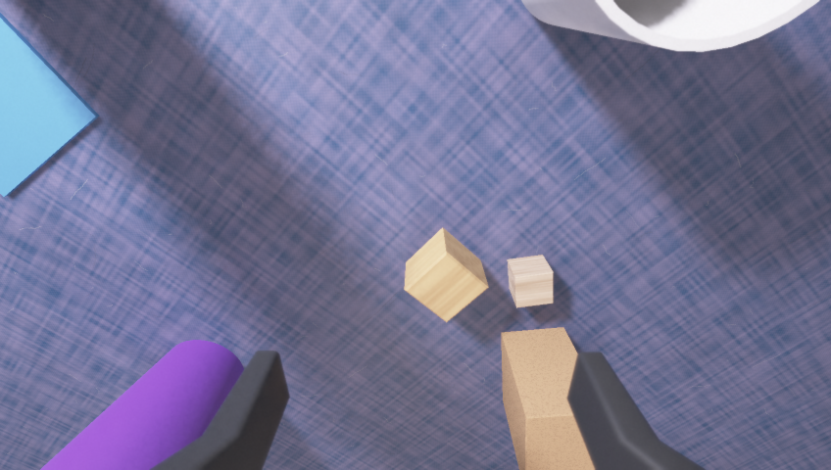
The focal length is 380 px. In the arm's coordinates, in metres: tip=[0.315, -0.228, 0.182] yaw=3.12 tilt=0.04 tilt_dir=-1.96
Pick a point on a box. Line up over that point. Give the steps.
Box: at (541, 399)
Spot straight below the gripper: (422, 191)
Error right in the image: about 0.071 m
Error up in the image: about -0.111 m
Image right, in the arm's axes = (cos(yaw), sin(yaw)) = (cos(3.12), sin(3.12)) = (-1.000, 0.022)
Image up, in the arm's axes = (-sin(yaw), cos(yaw)) = (-0.022, -1.000)
Move = error right * image right + error up * image up = 0.071 * (-1.000, 0.022) + (-0.111) * (-0.022, -1.000) = (-0.069, 0.113) m
Goal = tip + move = (0.315, -0.228) + (-0.069, 0.113) = (0.246, -0.115) m
Length of the move = sqrt((-0.069)^2 + 0.113^2) = 0.132 m
Lined up already (within 0.02 m)? 0.132 >= 0.02, so no
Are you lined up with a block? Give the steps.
Block: at (445, 275)
Spot straight below the gripper: (422, 191)
Error right in the image: about 0.013 m
Error up in the image: about -0.041 m
Image right, in the arm's axes = (cos(yaw), sin(yaw)) = (cos(3.12), sin(3.12)) = (-1.000, 0.022)
Image up, in the arm's axes = (-sin(yaw), cos(yaw)) = (-0.022, -1.000)
Move = error right * image right + error up * image up = 0.013 * (-1.000, 0.022) + (-0.041) * (-0.022, -1.000) = (-0.012, 0.041) m
Goal = tip + move = (0.315, -0.228) + (-0.012, 0.041) = (0.303, -0.187) m
Length of the move = sqrt((-0.012)^2 + 0.041^2) = 0.043 m
Lined up (within 0.02 m)? 0.043 >= 0.02, so no
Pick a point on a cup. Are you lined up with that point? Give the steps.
Cup: at (156, 411)
Spot straight below the gripper: (422, 191)
Error right in the image: about -0.161 m
Error up in the image: about -0.113 m
Image right, in the arm's axes = (cos(yaw), sin(yaw)) = (cos(3.12), sin(3.12)) = (-1.000, 0.022)
Image up, in the arm's axes = (-sin(yaw), cos(yaw)) = (-0.022, -1.000)
Move = error right * image right + error up * image up = -0.161 * (-1.000, 0.022) + (-0.113) * (-0.022, -1.000) = (0.163, 0.109) m
Goal = tip + move = (0.315, -0.228) + (0.163, 0.109) = (0.478, -0.119) m
Length of the move = sqrt(0.163^2 + 0.109^2) = 0.196 m
Lined up (within 0.02 m)? 0.196 >= 0.02, so no
